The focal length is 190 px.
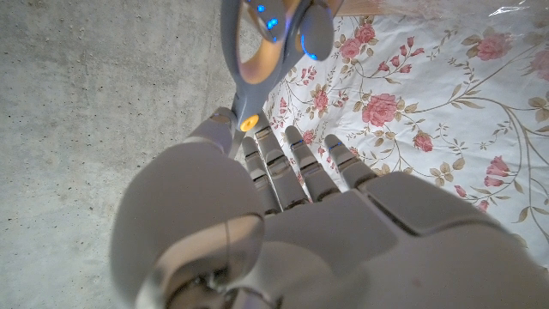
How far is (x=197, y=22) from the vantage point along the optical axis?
0.673 m

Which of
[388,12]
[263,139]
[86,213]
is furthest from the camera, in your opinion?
[86,213]

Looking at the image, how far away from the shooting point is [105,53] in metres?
0.546

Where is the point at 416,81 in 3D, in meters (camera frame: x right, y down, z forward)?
(0.345, -0.169, 0.452)

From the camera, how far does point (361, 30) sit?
539 millimetres

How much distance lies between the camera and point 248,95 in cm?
11.8

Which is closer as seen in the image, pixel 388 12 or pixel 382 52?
pixel 388 12

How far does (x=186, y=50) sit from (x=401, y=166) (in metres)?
0.758

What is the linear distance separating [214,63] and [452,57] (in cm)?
72.4

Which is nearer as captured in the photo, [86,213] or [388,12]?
[388,12]

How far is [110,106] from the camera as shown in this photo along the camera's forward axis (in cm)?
59.6

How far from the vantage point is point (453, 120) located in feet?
1.352

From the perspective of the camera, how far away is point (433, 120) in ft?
1.424

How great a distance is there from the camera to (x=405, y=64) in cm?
46.8

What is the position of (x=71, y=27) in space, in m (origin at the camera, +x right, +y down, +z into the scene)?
(-0.506, -0.309, 0.488)

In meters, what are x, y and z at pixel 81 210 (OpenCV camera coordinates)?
(-0.638, 0.160, 0.645)

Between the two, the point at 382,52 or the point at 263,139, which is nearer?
the point at 263,139

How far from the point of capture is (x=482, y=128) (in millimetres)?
384

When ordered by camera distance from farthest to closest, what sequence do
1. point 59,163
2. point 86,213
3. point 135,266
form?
point 86,213 > point 59,163 > point 135,266

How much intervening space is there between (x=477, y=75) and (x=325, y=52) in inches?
19.16

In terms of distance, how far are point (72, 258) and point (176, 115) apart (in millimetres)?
594

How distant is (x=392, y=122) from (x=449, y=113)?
10.6cm

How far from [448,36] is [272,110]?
0.535 meters
